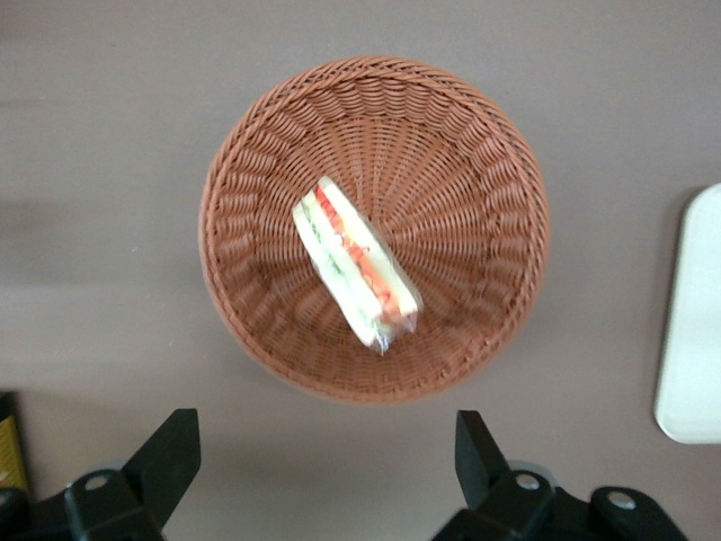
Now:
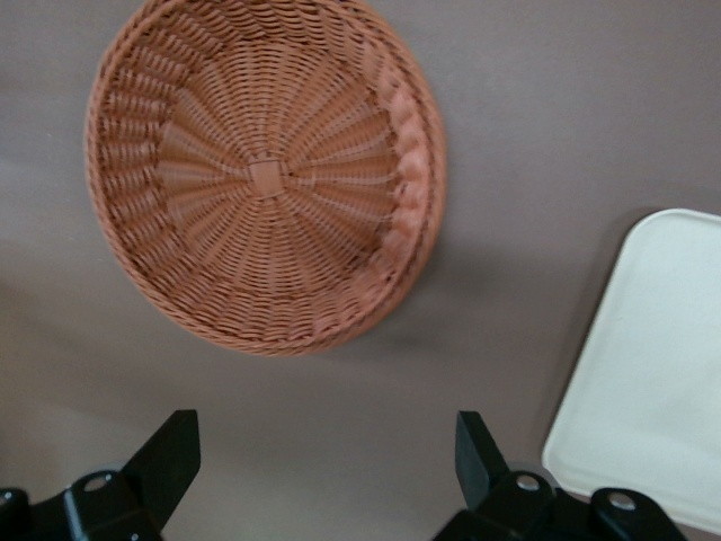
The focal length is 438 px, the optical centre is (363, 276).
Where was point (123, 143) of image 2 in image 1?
[231, 239]
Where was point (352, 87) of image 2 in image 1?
[433, 143]
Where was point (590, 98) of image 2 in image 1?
[631, 111]
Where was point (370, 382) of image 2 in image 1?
[491, 400]
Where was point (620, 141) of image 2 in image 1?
[661, 140]
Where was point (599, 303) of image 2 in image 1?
[675, 276]
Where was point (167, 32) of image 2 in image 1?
[265, 131]
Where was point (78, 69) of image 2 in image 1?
[158, 181]
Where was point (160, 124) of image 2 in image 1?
[254, 214]
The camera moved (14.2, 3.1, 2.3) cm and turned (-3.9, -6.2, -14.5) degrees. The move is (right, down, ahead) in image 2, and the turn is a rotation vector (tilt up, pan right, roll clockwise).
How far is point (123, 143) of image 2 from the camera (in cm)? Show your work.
In image 1: (231, 239)
Lens distortion: small
Without the rotation = (231, 239) rotated by (3.9, 6.2, 14.5) degrees = (297, 185)
Shift in x = 297 - 123 = 174 px
Pixels from centre = 297 - 363 = -66 px
Depth = (focal length · move right - pixels from centre · move ahead) / shift = (438 · 14.2 - (-66) · 2.3) / 174 = (6219.6 - (-151.8)) / 174 = 6371.4 / 174 = 36.6 cm
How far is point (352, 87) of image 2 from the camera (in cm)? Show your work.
In image 1: (433, 143)
Lens distortion: small
Without the rotation = (433, 143) rotated by (3.9, 6.2, 14.5) degrees = (521, 135)
Shift in x = 521 - 352 = 169 px
Pixels from centre = 521 - 363 = 158 px
Depth = (focal length · move right - pixels from centre · move ahead) / shift = (438 · 14.2 - 158 · 2.3) / 169 = (6219.6 - 363.4) / 169 = 5856.2 / 169 = 34.7 cm
